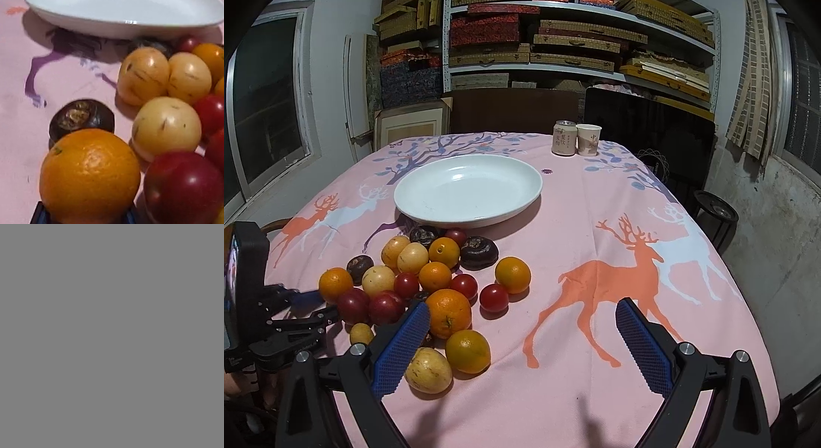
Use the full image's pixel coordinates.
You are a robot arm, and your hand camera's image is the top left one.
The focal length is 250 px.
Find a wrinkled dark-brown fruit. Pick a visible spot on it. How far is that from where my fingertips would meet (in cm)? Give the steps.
Where the fingertips would meet: pixel (84, 212), depth ~ 13.1 cm
Wrinkled dark-brown fruit: pixel (81, 120), depth ~ 14.2 cm
Forward = object depth - fingertip depth = 14.2 - 13.1 = 1.1 cm
Right of the fingertips ~ -0.2 cm
Down from the fingertips ~ -5.1 cm
Distance = sqrt(forward**2 + right**2 + down**2) = sqrt(1.1**2 + (-0.2)**2 + (-5.1)**2) = 5.2 cm
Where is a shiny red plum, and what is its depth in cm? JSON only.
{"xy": [184, 191], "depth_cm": 9.8}
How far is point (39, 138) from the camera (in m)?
0.16
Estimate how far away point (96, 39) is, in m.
0.24
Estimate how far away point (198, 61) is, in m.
0.16
